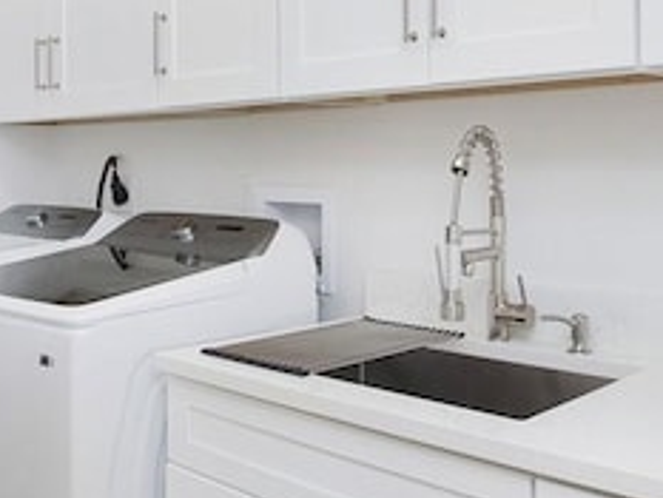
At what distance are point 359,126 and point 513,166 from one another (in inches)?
18.3

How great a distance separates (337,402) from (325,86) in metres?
0.69

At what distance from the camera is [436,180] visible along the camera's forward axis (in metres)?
2.04

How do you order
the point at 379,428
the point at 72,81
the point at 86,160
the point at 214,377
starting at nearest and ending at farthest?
the point at 379,428, the point at 214,377, the point at 72,81, the point at 86,160

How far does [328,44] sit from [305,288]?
0.63 meters

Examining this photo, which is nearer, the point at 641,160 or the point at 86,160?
the point at 641,160

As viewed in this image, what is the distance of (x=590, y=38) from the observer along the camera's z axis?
4.59 feet

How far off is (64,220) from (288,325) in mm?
1003

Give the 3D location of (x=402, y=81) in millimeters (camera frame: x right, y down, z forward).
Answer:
(138, -323, 1686)

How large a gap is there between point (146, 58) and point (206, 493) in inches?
44.4

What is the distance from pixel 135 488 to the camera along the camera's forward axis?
1.90 m

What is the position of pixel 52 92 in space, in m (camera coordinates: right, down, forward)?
(-0.83, -0.47, 2.68)

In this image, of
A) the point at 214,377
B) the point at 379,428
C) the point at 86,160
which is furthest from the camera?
the point at 86,160

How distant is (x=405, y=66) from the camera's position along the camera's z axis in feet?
5.51

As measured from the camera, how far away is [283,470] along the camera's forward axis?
1.57 meters

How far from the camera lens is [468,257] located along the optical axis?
1788 millimetres

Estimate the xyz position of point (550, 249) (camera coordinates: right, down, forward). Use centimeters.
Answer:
(46, 0, 185)

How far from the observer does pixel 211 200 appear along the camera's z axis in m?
2.65

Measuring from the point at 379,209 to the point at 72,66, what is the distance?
104cm

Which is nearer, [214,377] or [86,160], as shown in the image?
[214,377]

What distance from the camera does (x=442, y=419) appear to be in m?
1.32

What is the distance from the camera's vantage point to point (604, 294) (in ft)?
5.75

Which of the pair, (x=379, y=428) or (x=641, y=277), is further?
(x=641, y=277)
